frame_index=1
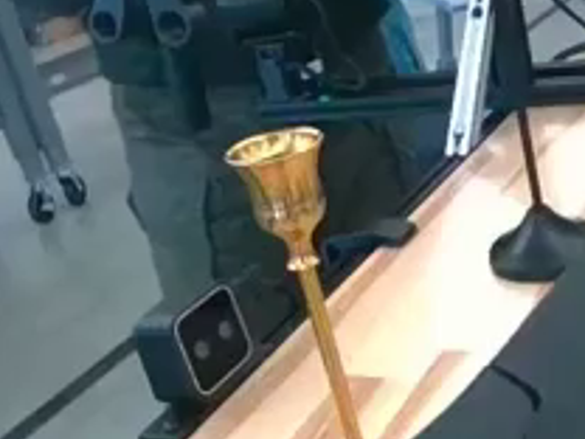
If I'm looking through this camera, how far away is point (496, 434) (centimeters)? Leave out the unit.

6

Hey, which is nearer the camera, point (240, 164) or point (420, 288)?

point (240, 164)

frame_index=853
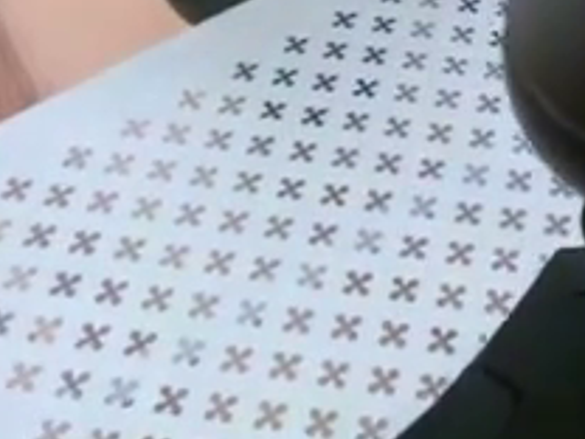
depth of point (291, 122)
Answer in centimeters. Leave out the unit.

25

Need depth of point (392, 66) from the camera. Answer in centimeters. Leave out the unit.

25

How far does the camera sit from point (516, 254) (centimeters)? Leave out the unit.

22

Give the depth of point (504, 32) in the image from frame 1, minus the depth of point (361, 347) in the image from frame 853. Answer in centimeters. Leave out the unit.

59

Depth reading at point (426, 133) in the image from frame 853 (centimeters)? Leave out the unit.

24

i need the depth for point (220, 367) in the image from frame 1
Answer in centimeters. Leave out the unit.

49

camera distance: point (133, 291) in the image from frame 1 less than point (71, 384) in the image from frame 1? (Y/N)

N.

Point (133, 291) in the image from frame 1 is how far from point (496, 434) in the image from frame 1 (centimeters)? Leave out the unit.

281

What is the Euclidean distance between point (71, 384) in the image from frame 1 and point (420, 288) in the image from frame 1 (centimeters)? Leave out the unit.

198

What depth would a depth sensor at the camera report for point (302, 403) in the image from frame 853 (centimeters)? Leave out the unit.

21

